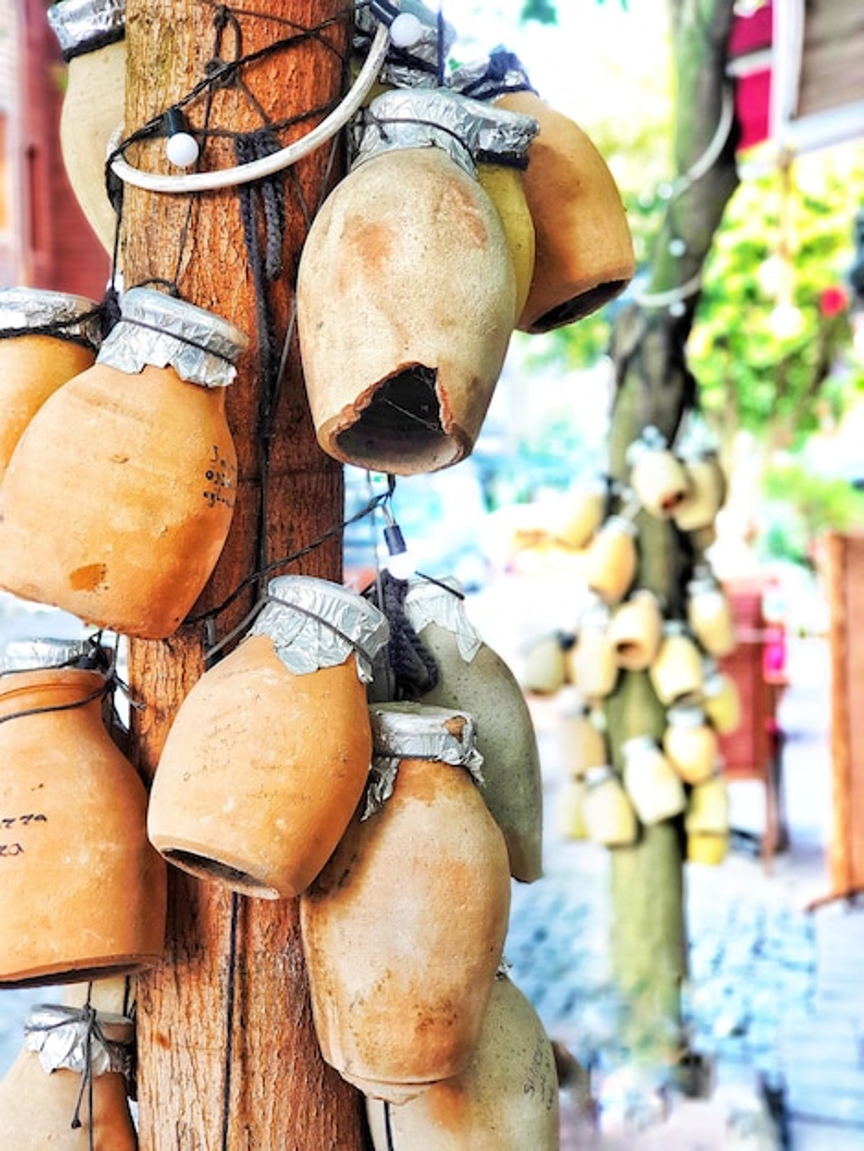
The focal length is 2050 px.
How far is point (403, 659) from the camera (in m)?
1.324
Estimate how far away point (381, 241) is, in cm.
112.9
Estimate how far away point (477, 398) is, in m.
1.142
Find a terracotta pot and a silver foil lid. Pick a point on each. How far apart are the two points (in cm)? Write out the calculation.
Terracotta pot: at (407, 914), depth ~ 114.4 cm
Silver foil lid: at (173, 339), depth ~ 114.2 cm
Gap in the image plane ~ 34.7 cm
Depth gap = 114.4 - 114.2 = 0.2 cm
Straight-line distance = sqrt(gap in the image plane**2 + depth gap**2) = sqrt(34.7**2 + 0.2**2) = 34.7 cm
